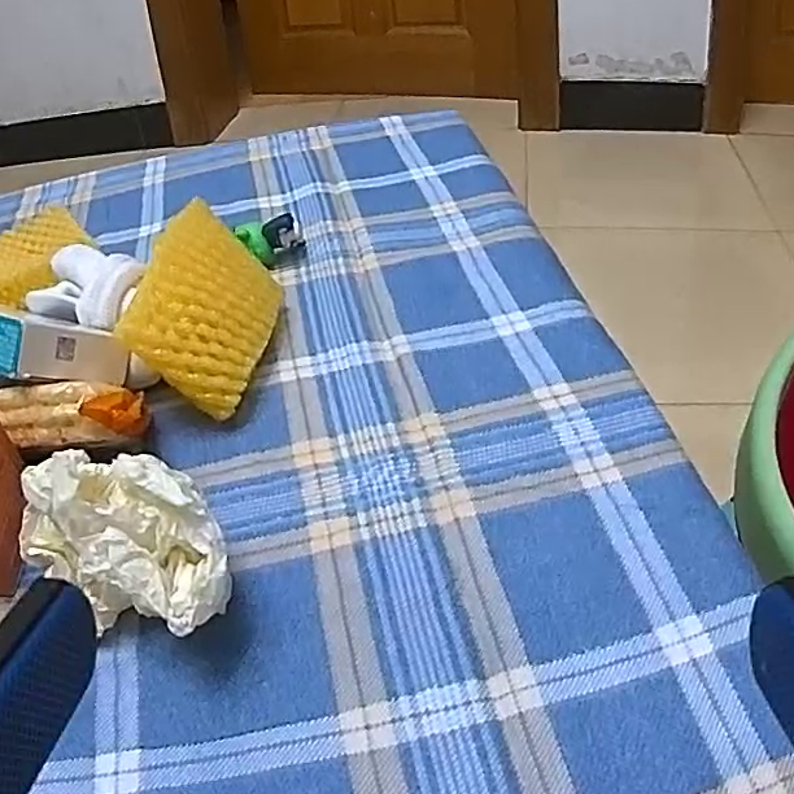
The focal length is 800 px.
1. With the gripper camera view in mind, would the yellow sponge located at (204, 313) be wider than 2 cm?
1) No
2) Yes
2
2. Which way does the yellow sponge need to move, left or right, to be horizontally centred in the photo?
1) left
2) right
2
